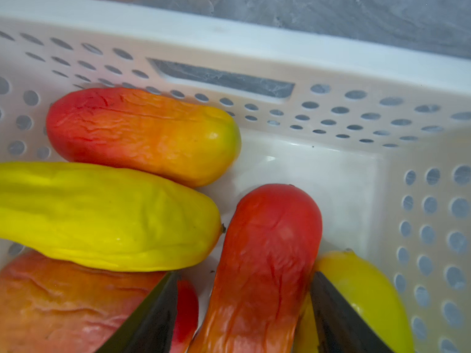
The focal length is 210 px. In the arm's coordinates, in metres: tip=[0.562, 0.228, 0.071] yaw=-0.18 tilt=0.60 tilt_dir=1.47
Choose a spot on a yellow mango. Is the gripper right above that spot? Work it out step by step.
Yellow mango: at (102, 217)
Spot straight below the gripper: (246, 279)
Gap right in the image ≈ -0.065 m
Gap up in the image ≈ 0.027 m
Image right, in the arm's axes = (cos(yaw), sin(yaw)) = (cos(-0.18), sin(-0.18)) = (0.984, -0.179)
Image up, in the arm's axes = (-sin(yaw), cos(yaw)) = (0.179, 0.984)
Move = gap right · image right + gap up · image up = -0.065 · (0.984, -0.179) + 0.027 · (0.179, 0.984) = (-0.059, 0.038) m
Target = tip + move = (0.562, 0.228) + (-0.059, 0.038) = (0.503, 0.266) m
Length of the move = √((-0.059)² + 0.038²) = 0.070 m
Lined up (within 0.02 m)? 0.070 ≥ 0.02, so no
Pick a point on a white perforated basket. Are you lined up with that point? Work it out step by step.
White perforated basket: at (407, 135)
Spot straight below the gripper: (246, 279)
Gap right in the image ≈ 0.086 m
Gap up in the image ≈ 0.068 m
Image right, in the arm's axes = (cos(yaw), sin(yaw)) = (cos(-0.18), sin(-0.18)) = (0.984, -0.179)
Image up, in the arm's axes = (-sin(yaw), cos(yaw)) = (0.179, 0.984)
Move = gap right · image right + gap up · image up = 0.086 · (0.984, -0.179) + 0.068 · (0.179, 0.984) = (0.097, 0.052) m
Target = tip + move = (0.562, 0.228) + (0.097, 0.052) = (0.659, 0.280) m
Length of the move = √(0.097² + 0.052²) = 0.110 m
Lined up (within 0.02 m)? 0.110 ≥ 0.02, so no
